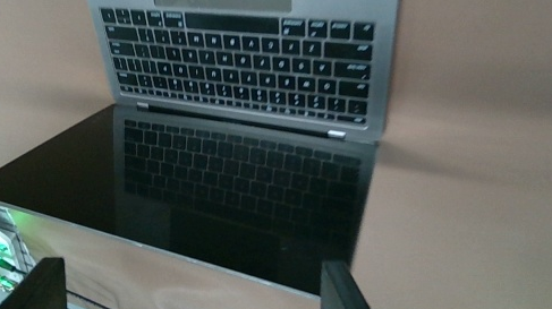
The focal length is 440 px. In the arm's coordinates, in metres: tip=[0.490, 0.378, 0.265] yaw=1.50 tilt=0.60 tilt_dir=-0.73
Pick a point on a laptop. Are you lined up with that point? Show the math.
Laptop: pixel (244, 17)
Spot straight below the gripper: (329, 21)
Error right in the image ~ -0.076 m
Error up in the image ~ -0.007 m
Image right, in the arm's axes = (cos(yaw), sin(yaw)) = (cos(1.50), sin(1.50)) = (0.071, 0.997)
Image up, in the arm's axes = (-sin(yaw), cos(yaw)) = (-0.997, 0.071)
Move = error right * image right + error up * image up = -0.076 * (0.071, 0.997) + (-0.007) * (-0.997, 0.071) = (0.002, -0.076) m
New position = tip + move = (0.490, 0.378) + (0.002, -0.076) = (0.492, 0.302) m
Distance to move = sqrt(0.002**2 + (-0.076)**2) = 0.076 m
Lined up (within 0.02 m)? 0.076 >= 0.02, so no
